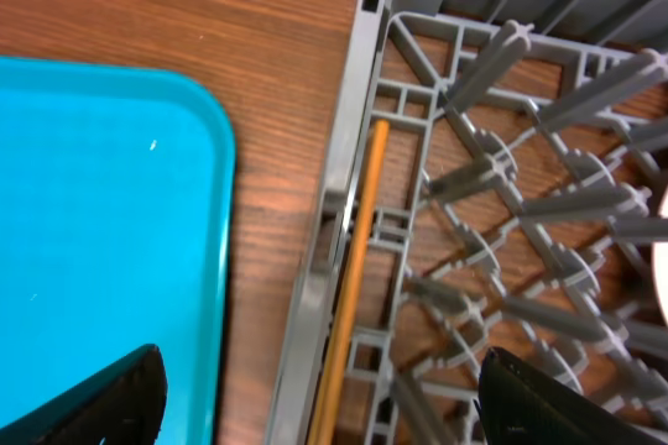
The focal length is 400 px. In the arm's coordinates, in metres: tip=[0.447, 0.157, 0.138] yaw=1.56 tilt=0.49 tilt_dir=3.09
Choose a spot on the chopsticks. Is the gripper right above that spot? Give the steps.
Chopsticks: pixel (358, 249)
Spot straight below the gripper: (318, 332)
Gap right in the image ~ 0.021 m
Gap up in the image ~ 0.028 m
Image right, in the arm's axes = (cos(yaw), sin(yaw)) = (cos(1.56), sin(1.56)) = (0.011, 1.000)
Image up, in the arm's axes = (-sin(yaw), cos(yaw)) = (-1.000, 0.011)
Move = gap right * image right + gap up * image up = 0.021 * (0.011, 1.000) + 0.028 * (-1.000, 0.011) = (-0.028, 0.021) m
New position = tip + move = (0.447, 0.157) + (-0.028, 0.021) = (0.419, 0.178) m
Length of the move = sqrt((-0.028)**2 + 0.021**2) = 0.035 m
Lined up (within 0.02 m)? 0.035 >= 0.02, so no
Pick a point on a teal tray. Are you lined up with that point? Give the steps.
Teal tray: pixel (53, 223)
Spot straight below the gripper: (318, 332)
Gap right in the image ~ -0.157 m
Gap up in the image ~ 0.042 m
Image right, in the arm's axes = (cos(yaw), sin(yaw)) = (cos(1.56), sin(1.56)) = (0.011, 1.000)
Image up, in the arm's axes = (-sin(yaw), cos(yaw)) = (-1.000, 0.011)
Move = gap right * image right + gap up * image up = -0.157 * (0.011, 1.000) + 0.042 * (-1.000, 0.011) = (-0.044, -0.157) m
New position = tip + move = (0.447, 0.157) + (-0.044, -0.157) = (0.403, 0.000) m
Length of the move = sqrt((-0.044)**2 + (-0.157)**2) = 0.163 m
Lined up (within 0.02 m)? 0.163 >= 0.02, so no
